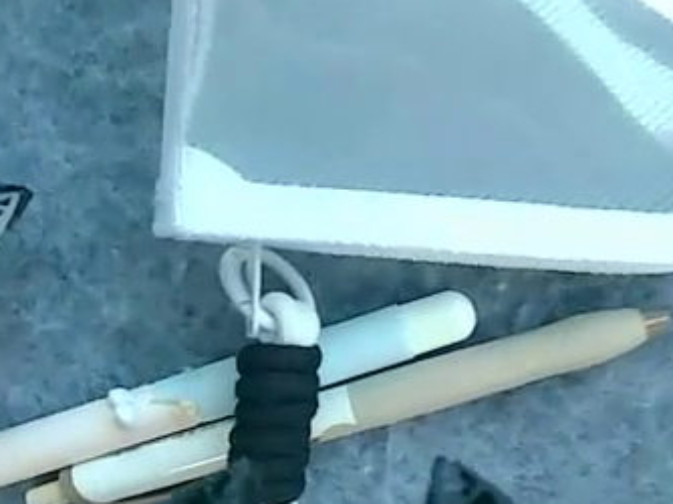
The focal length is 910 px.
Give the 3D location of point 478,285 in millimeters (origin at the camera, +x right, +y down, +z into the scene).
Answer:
(30, 7, 193)

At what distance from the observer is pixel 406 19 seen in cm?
20.0

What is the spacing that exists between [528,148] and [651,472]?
7.2 centimetres

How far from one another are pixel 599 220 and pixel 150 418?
0.098m

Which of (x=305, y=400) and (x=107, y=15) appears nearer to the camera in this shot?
(x=305, y=400)

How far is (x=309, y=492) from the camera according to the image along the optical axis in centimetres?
19.3

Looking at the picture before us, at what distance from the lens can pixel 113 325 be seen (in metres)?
0.200

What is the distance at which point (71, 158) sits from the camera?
205 millimetres

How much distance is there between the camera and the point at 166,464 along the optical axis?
0.187m

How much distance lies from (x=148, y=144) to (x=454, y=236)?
0.254ft

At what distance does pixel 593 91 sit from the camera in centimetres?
19.4

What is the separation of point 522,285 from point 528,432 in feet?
0.102

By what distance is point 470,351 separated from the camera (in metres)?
0.186

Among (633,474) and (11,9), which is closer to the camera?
(633,474)

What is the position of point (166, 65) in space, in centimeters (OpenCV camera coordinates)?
(-3.8, -4.1, 20.4)

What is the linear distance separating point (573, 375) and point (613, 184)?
41 millimetres

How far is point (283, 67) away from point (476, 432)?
0.293 feet

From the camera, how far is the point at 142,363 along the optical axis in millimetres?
199

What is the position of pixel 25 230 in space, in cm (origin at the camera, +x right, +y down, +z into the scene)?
(-7.0, -0.5, 20.4)

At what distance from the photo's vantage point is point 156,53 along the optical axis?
0.206 m
